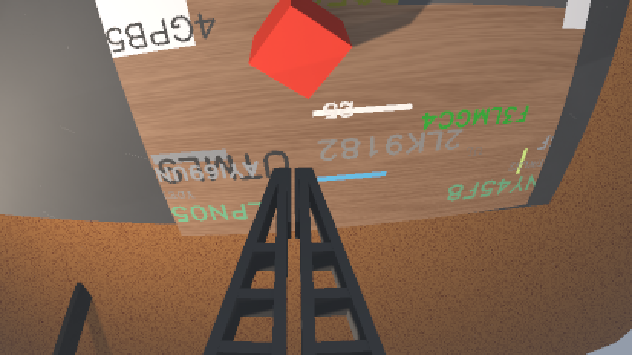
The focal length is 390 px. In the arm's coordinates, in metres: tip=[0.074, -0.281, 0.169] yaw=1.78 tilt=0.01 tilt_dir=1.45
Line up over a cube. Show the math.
Cube: pixel (299, 43)
Going straight down, the gripper lands at: (290, 61)
Error right in the image ≈ 0.004 m
Error up in the image ≈ 0.008 m
Image right, in the arm's axes = (cos(yaw), sin(yaw)) = (cos(1.78), sin(1.78)) = (-0.208, 0.978)
Image up, in the arm's axes = (-sin(yaw), cos(yaw)) = (-0.978, -0.208)
Move = error right × image right + error up × image up = 0.004 × (-0.208, 0.978) + 0.008 × (-0.978, -0.208) = (-0.009, 0.002) m
New position = tip + move = (0.074, -0.281) + (-0.009, 0.002) = (0.065, -0.279) m
Length of the move = √((-0.009)² + 0.002²) = 0.009 m
Lined up before moving (within 0.02 m)? 0.009 < 0.02, so yes
